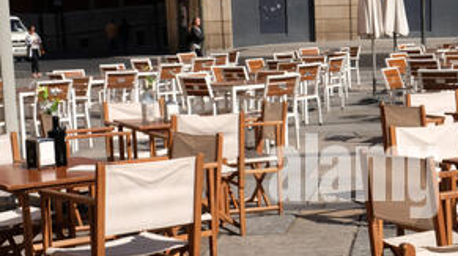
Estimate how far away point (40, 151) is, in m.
6.06
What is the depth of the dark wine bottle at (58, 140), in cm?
615.8
